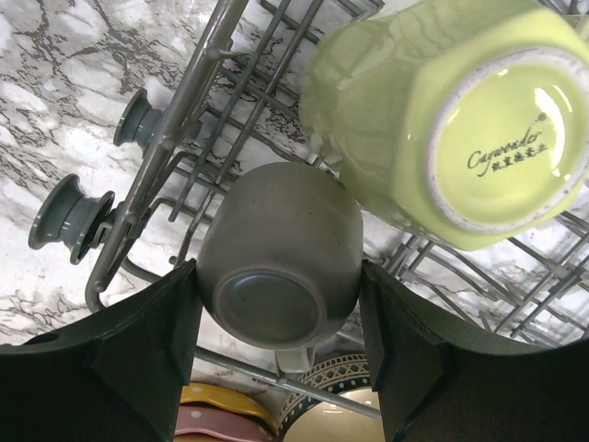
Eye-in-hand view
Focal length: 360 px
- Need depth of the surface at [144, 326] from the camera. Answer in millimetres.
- The surface at [144, 326] sits about 87 millimetres away.
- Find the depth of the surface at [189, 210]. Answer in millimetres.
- It's roughly 215 millimetres from the lens.
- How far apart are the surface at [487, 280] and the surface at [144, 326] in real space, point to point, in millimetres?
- Approximately 256 millimetres.
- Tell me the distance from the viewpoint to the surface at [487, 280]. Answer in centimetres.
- It's about 26.9 centimetres away.
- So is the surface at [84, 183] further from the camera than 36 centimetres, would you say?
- no
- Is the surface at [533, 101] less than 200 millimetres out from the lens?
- yes
